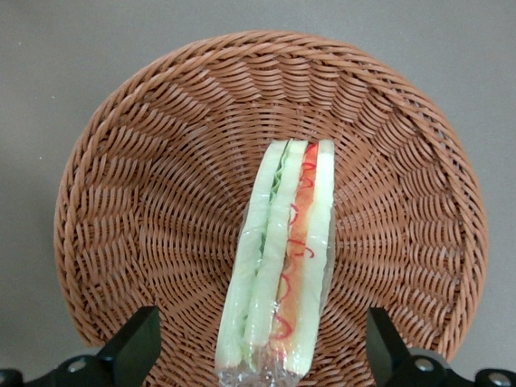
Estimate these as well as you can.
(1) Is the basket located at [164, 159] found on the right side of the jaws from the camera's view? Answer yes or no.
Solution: No
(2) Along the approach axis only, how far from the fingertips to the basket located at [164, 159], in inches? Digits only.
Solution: 4.8
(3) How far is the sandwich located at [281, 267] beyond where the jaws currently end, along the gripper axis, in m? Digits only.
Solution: 0.020
